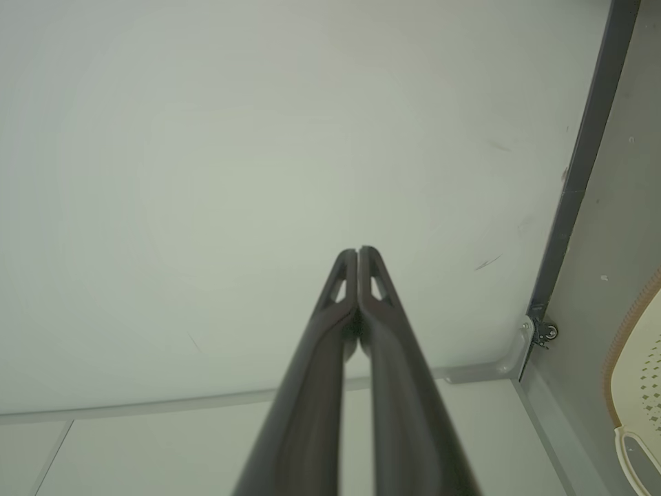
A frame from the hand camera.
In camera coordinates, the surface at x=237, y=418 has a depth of 34.0 in.
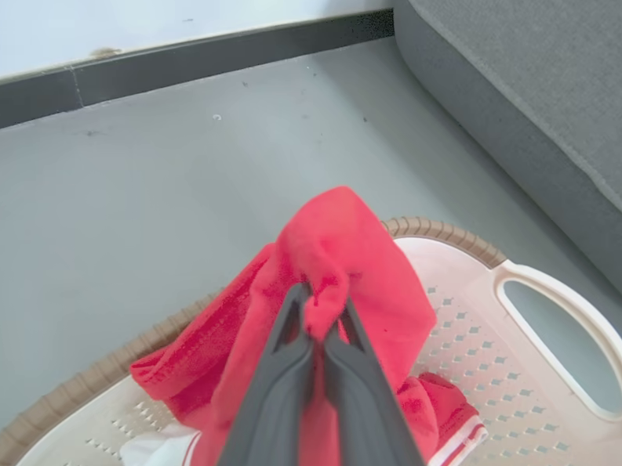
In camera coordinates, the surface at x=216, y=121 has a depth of 17.5 in.
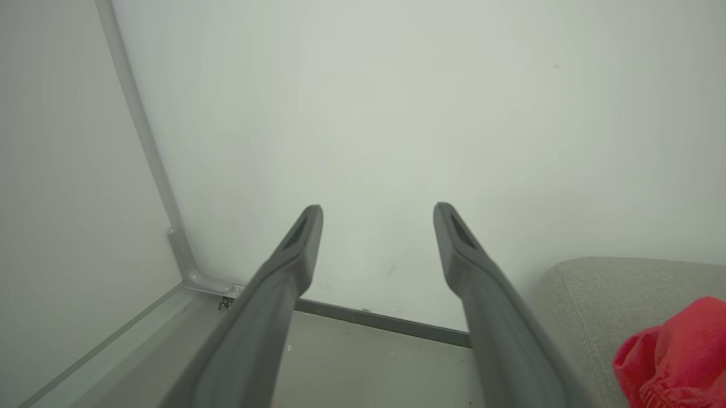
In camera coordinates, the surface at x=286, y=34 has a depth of 19.2 in.
